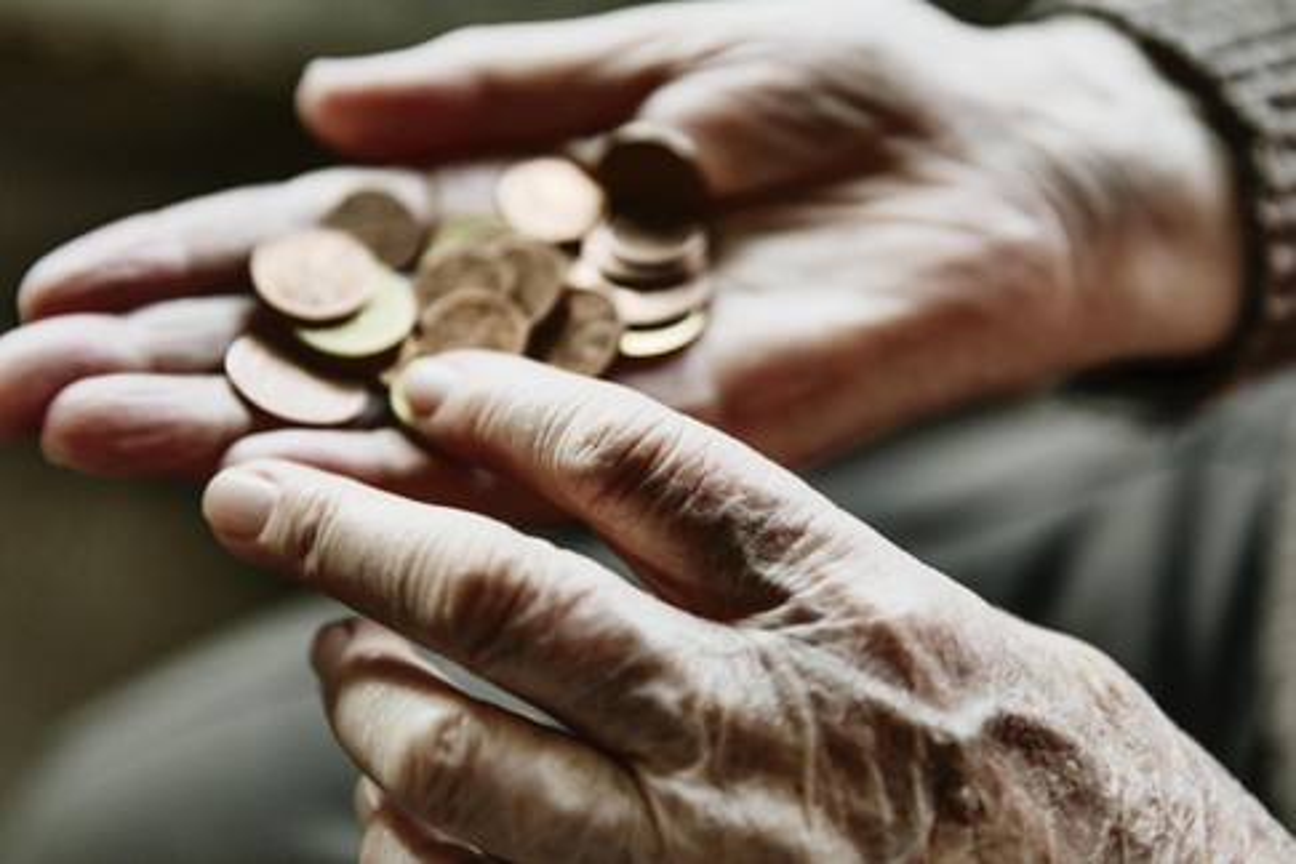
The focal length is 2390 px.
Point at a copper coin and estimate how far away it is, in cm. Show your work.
Position in the image: (292, 388)
Edge pixels: (225, 356), (358, 417)
Apparent size = √((358 − 225)² + (417 − 356)²) = 146 px
True size ≈ 2.0 cm
Depth = focal length × true size / apparent size = 2390 × 2.0 / 146 = 32.7 cm
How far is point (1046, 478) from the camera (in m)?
0.379
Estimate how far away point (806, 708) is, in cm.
26.7
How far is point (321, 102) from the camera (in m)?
0.361
